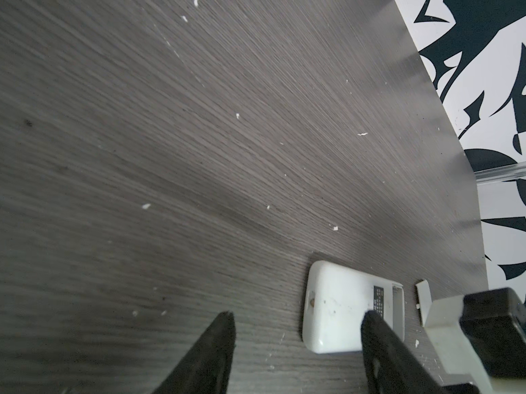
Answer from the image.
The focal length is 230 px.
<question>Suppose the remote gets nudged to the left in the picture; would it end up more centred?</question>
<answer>Yes</answer>
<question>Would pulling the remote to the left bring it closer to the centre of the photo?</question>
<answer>Yes</answer>
